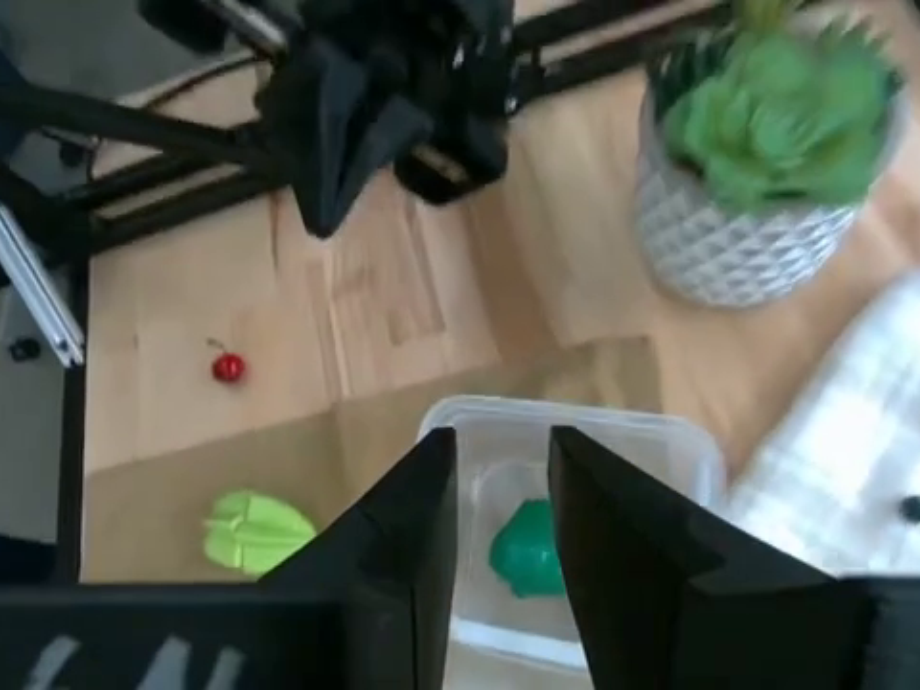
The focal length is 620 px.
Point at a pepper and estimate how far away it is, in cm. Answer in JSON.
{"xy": [524, 547], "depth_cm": 35.3}
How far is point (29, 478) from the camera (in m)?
1.549
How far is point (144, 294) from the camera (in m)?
0.553
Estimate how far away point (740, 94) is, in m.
0.301
